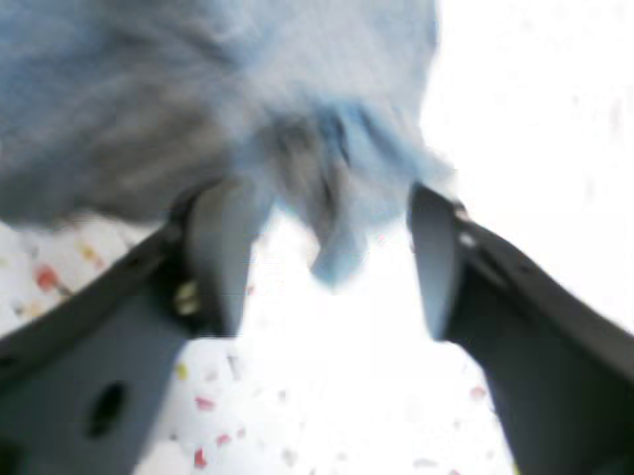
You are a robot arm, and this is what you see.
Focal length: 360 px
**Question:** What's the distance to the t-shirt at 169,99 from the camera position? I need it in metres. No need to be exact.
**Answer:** Approximately 0.24 metres.

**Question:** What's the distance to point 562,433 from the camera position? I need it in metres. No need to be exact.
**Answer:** Approximately 0.06 metres.

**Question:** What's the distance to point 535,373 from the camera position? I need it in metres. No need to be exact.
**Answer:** Approximately 0.06 metres.

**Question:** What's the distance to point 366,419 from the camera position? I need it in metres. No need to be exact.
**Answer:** Approximately 0.25 metres.

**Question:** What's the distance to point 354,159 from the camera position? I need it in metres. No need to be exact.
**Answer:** Approximately 0.25 metres.

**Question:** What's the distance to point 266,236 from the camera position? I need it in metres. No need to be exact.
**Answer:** Approximately 0.25 metres.

